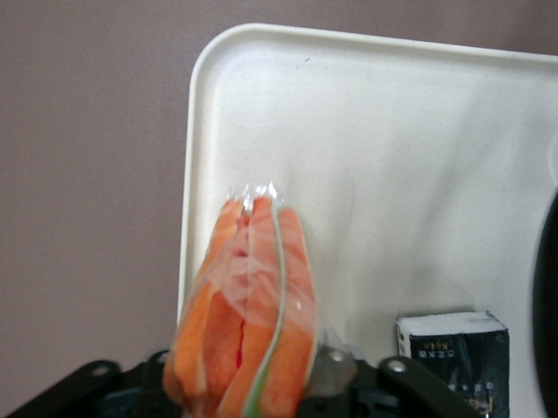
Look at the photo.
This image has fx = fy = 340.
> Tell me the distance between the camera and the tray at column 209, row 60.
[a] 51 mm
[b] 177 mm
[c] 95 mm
b
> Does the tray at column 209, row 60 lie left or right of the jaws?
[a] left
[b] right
a
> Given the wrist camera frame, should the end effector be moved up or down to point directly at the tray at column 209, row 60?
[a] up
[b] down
a
